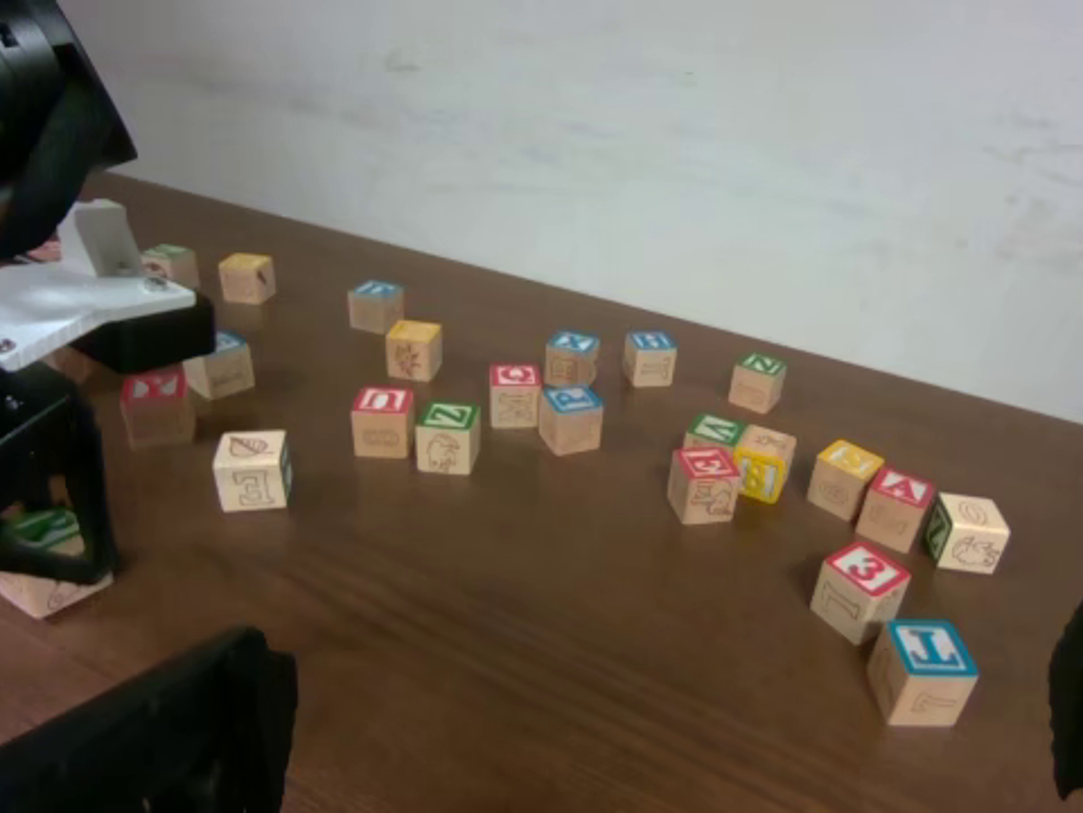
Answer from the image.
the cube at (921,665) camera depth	29.0 cm
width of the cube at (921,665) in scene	4.5 cm
